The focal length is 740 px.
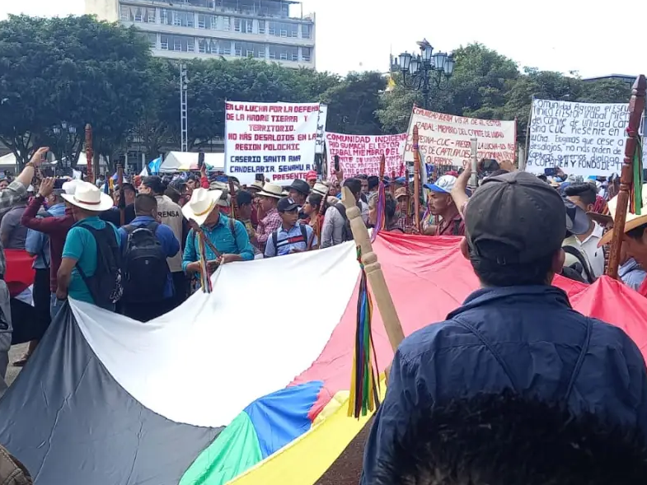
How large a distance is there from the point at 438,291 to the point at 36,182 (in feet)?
34.8

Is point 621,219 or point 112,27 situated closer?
point 621,219

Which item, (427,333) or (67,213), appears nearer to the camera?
(427,333)

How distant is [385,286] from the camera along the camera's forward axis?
2.46 meters

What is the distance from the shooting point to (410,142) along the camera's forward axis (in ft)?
38.2

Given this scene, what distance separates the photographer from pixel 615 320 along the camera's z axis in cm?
287

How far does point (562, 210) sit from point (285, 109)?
967 cm

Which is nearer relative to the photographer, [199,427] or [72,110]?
[199,427]

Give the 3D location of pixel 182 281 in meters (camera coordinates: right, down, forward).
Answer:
(-1.48, 0.40, 7.89)

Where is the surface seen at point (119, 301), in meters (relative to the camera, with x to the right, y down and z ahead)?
(-1.78, 0.52, 6.58)

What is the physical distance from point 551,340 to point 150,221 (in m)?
5.53

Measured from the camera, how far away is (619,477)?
3.35ft

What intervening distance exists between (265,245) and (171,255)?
161 centimetres

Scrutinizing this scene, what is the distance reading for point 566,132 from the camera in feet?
35.3

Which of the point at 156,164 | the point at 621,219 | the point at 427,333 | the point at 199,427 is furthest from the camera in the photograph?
the point at 156,164

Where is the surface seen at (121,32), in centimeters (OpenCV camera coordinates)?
(-1021, -1065, 3743)

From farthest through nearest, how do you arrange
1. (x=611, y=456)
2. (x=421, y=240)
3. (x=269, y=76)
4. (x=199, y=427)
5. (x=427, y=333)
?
1. (x=269, y=76)
2. (x=421, y=240)
3. (x=199, y=427)
4. (x=427, y=333)
5. (x=611, y=456)

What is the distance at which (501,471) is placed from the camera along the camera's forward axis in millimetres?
1027

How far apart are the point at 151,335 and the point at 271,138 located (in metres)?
5.74

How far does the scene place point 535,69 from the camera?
4746 cm

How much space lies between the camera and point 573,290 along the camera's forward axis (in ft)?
12.3

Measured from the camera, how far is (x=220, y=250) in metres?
6.84

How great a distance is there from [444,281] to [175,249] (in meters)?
2.95
